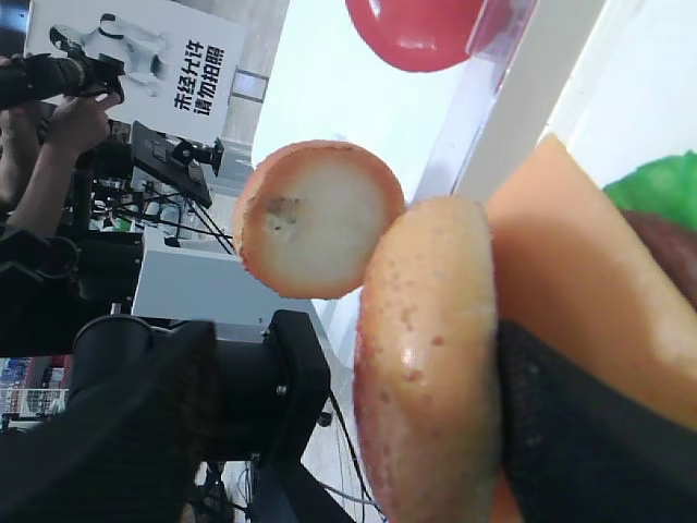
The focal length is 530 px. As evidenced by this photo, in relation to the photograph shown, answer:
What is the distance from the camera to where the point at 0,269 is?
0.318m

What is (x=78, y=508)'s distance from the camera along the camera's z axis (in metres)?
0.062

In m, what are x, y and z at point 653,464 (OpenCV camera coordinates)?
(0.036, 0.026, 0.064)

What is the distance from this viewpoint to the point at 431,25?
24.0 cm

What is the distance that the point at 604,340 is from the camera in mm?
130

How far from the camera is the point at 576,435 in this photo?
78 mm

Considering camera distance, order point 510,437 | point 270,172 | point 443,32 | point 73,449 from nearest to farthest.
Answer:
1. point 73,449
2. point 510,437
3. point 443,32
4. point 270,172

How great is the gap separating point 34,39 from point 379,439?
315.7 centimetres

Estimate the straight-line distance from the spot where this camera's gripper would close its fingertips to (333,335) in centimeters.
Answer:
28.1

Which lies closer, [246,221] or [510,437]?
[510,437]

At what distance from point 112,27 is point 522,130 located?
3.006 m

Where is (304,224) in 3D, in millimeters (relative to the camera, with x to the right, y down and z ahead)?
(-26, -11, 289)

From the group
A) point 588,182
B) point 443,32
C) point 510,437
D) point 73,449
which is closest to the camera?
point 73,449

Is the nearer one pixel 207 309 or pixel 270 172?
pixel 270 172

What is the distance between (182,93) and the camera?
297.4 centimetres

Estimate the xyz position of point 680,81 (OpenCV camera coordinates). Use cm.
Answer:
(10.8, -5.4, 17.6)

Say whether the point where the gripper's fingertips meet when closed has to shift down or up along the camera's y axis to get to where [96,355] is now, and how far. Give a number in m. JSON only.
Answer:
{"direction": "down", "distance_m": 0.059}

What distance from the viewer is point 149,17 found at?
9.074 ft

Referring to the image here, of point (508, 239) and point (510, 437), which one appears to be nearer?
point (510, 437)

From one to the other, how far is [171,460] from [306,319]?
392mm

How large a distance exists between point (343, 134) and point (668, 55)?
28.2 centimetres

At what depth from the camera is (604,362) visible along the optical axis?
12.8 centimetres

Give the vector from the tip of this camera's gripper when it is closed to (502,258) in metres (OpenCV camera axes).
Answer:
(0.047, -0.021, 0.040)

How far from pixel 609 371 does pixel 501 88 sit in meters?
0.137

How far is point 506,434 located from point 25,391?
16.442ft

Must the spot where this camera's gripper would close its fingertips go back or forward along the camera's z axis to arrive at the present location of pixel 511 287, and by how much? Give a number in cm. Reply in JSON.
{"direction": "forward", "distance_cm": 3.5}

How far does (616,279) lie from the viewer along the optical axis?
0.428ft
